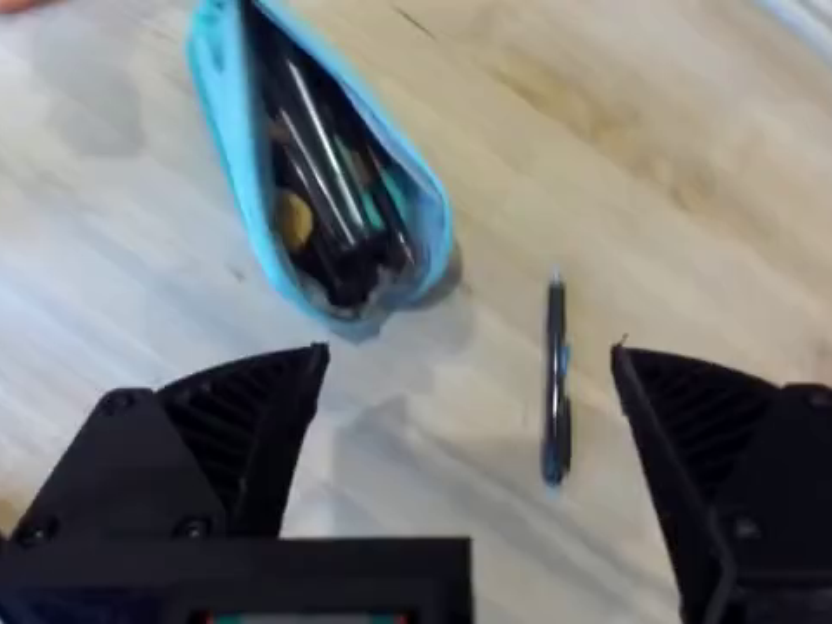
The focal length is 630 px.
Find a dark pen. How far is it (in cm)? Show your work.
Pixel: (555, 375)
Edge pixels: (556, 273), (556, 484)
Apparent size = 484 - 273 = 211 px
Real size ~ 13.5 cm
Distance from the camera = focal length * real size / apparent size = 630 * 13.5 / 211 = 40.3 cm
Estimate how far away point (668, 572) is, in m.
0.40
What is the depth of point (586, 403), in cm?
41.0
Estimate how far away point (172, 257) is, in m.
0.40
